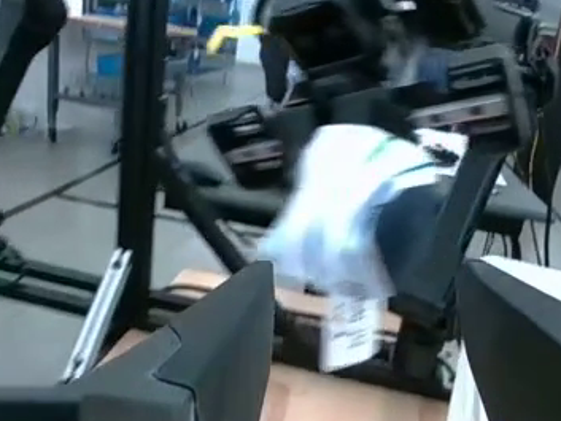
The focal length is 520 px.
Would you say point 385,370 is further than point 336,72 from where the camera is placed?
Yes

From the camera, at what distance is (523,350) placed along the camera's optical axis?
74mm

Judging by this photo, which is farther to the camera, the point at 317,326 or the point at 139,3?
the point at 317,326

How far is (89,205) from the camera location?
3210 mm

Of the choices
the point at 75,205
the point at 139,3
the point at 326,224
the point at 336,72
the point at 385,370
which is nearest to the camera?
the point at 326,224

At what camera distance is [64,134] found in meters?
4.568

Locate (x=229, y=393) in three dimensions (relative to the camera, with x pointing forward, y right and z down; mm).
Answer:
(74, -7, 26)

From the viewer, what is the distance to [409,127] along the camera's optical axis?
262mm

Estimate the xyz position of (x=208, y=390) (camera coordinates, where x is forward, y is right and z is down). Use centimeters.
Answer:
(6.6, -0.9, 2.2)

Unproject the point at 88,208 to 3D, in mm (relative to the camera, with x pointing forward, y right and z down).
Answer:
(3158, -1142, -11)

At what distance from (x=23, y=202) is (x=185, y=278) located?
2.669m

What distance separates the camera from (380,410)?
0.583m

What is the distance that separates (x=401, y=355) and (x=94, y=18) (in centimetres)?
440.0

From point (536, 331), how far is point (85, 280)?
28.66 inches

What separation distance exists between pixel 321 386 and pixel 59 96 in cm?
440.1

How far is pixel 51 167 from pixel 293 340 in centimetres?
353.3

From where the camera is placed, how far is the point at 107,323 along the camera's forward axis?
614 millimetres

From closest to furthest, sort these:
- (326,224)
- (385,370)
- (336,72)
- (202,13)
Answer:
(326,224) → (336,72) → (385,370) → (202,13)

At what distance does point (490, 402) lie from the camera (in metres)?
0.086

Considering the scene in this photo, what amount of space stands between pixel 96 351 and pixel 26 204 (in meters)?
2.782

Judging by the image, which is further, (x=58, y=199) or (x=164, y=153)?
(x=58, y=199)

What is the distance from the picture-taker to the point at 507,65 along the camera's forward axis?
0.756 feet

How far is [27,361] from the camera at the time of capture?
184.9 cm
